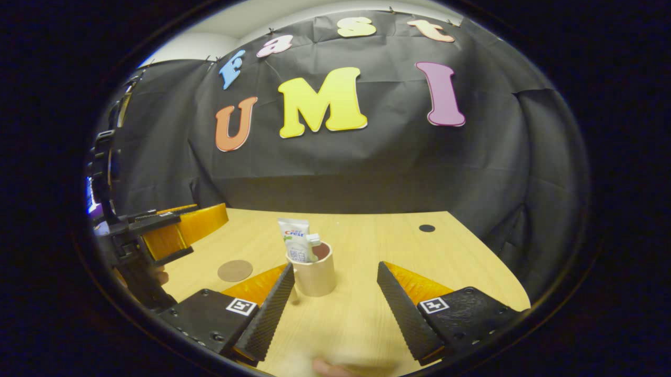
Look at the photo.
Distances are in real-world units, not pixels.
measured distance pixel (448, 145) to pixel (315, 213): 0.591m.
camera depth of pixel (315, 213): 0.678m.
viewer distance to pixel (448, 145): 0.475m.
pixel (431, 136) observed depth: 0.479m.
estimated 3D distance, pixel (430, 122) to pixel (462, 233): 0.417m.
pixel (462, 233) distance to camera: 0.384m.
